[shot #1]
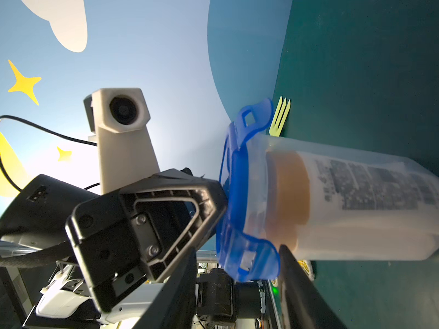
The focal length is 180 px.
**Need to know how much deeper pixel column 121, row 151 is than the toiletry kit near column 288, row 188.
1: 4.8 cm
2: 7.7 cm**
1

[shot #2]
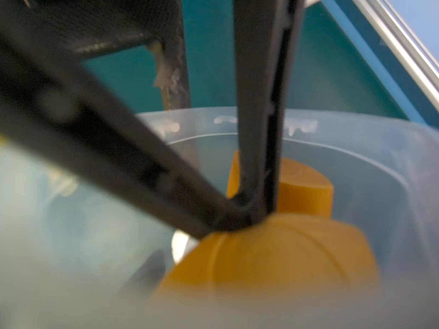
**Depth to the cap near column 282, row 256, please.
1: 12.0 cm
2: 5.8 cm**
2

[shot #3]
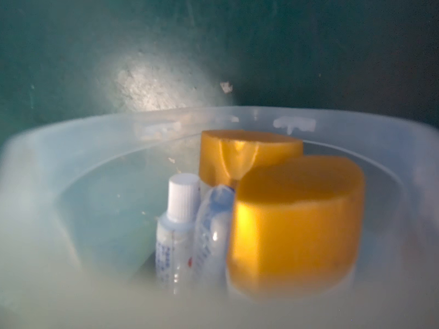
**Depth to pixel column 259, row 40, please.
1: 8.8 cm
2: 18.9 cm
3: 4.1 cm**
1

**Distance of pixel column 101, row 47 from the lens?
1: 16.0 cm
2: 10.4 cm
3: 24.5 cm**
2

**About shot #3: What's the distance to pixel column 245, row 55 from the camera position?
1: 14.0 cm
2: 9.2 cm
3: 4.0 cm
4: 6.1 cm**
2

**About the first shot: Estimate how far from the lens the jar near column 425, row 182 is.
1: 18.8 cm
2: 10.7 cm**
2

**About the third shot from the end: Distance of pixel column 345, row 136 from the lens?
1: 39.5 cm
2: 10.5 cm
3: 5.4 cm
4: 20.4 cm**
4

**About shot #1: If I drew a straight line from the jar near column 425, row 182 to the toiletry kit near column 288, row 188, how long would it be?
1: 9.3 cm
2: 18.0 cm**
1

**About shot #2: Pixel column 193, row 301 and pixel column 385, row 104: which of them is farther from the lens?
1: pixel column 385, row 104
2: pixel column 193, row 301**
1

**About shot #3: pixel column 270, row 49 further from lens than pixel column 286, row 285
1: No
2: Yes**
2

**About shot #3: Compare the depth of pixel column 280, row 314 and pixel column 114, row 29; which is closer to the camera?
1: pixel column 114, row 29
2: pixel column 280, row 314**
2

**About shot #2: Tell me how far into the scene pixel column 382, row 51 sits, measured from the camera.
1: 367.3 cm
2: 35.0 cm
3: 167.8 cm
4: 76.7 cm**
2

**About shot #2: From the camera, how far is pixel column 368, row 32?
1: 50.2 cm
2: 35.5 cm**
2

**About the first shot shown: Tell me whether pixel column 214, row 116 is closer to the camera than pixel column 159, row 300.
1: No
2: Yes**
1

